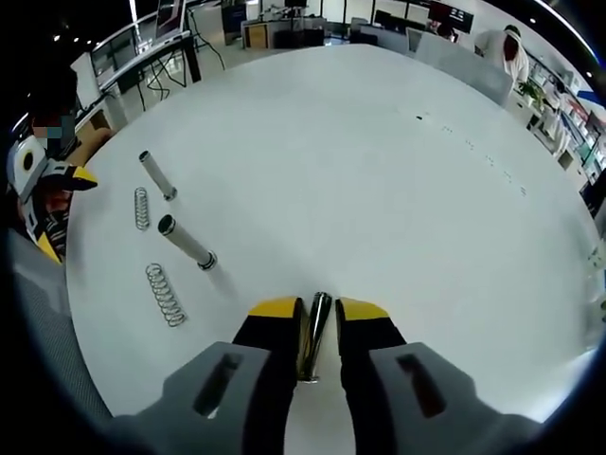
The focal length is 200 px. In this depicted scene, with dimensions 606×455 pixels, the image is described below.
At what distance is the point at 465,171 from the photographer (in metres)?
0.217

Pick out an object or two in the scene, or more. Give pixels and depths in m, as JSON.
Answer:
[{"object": "pin", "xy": [318, 327], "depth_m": 0.111}]

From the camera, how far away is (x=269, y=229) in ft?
0.521

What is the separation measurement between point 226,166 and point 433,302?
237mm

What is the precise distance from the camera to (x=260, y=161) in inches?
8.18

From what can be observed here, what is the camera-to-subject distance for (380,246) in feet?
0.495

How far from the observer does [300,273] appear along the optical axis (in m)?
0.138

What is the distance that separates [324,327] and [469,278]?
0.134 m

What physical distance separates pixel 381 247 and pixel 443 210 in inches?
3.54

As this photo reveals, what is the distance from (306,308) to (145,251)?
0.515 feet

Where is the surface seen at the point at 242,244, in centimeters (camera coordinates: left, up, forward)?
(5.3, -1.9, 15.1)

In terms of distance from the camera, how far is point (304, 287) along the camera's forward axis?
0.132m

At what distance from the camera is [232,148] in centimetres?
22.4

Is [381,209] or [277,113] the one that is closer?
[381,209]

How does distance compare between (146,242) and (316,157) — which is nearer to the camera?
(146,242)

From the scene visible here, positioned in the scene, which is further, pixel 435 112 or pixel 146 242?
pixel 435 112

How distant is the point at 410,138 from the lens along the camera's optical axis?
9.83 inches

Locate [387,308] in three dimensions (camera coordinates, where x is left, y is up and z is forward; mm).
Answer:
(-54, -62, 122)
